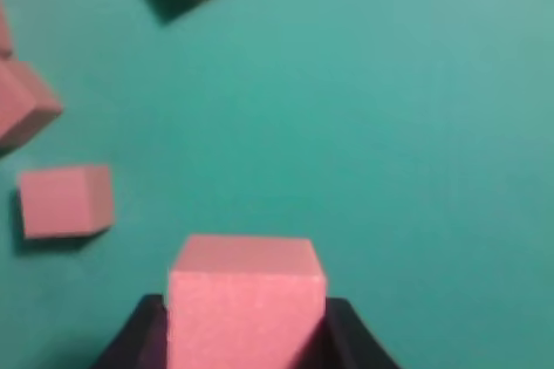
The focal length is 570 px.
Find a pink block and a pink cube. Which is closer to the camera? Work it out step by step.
Pink block: at (247, 296), depth ≈ 10.7 cm
Pink cube: at (2, 101), depth ≈ 24.9 cm
Depths: 10.7 < 24.9
Closer to the camera: pink block
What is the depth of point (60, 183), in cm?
24.9
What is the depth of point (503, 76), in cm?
25.4
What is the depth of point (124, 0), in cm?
27.2
